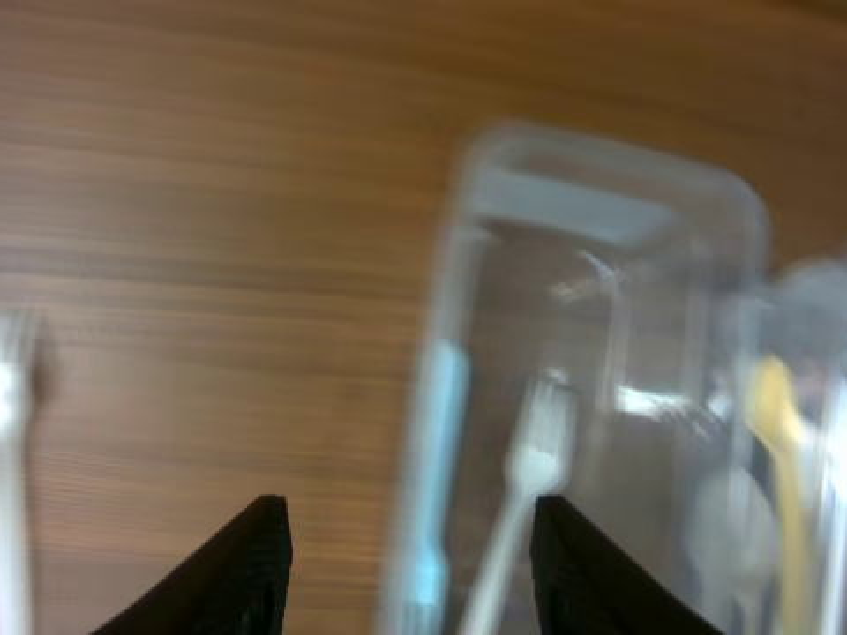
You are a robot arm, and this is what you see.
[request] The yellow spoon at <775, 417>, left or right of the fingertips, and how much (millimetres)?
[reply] 214 millimetres right
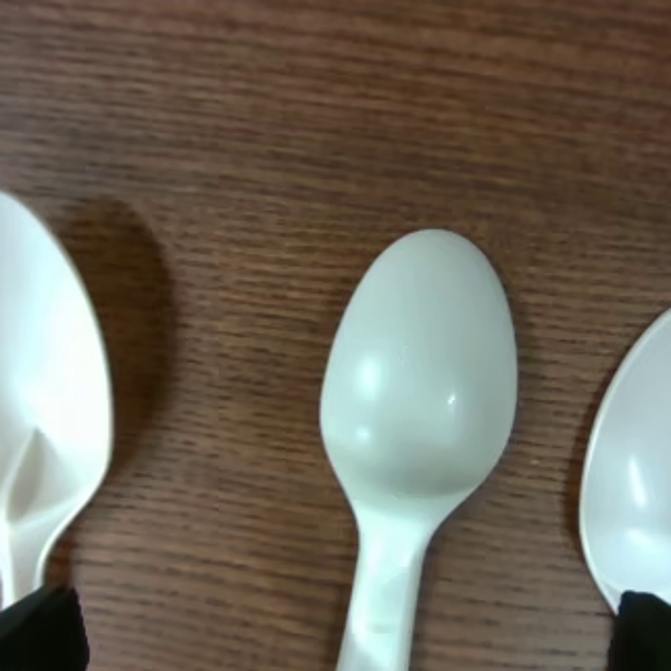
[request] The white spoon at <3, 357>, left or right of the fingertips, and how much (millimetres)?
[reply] 59 millimetres left
